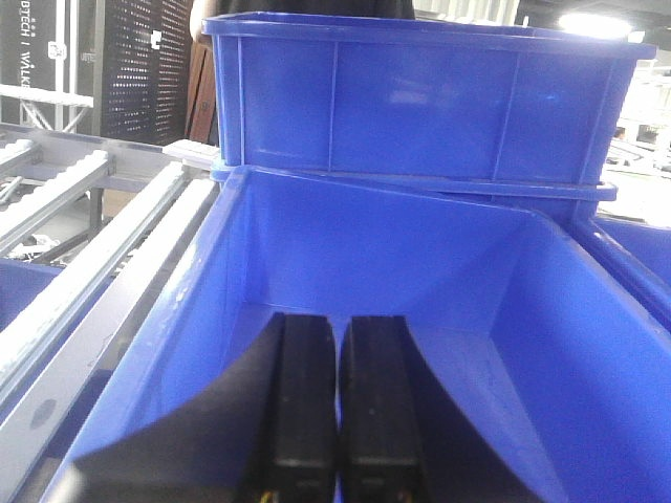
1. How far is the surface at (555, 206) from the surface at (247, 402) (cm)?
58
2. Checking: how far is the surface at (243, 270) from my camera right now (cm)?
57
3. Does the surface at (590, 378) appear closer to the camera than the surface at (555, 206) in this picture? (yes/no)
yes
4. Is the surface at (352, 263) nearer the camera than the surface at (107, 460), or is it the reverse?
surface at (107, 460)
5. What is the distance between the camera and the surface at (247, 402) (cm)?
8
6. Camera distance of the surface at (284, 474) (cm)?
8
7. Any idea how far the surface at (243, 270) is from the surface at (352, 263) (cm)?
12
